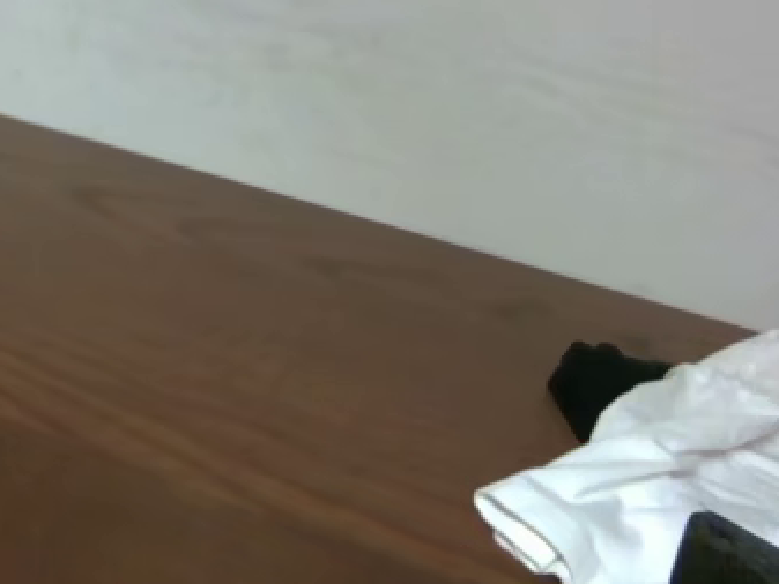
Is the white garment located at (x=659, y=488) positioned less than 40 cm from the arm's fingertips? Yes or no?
yes
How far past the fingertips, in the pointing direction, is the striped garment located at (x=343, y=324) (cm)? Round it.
I can't find the striped garment in this picture.
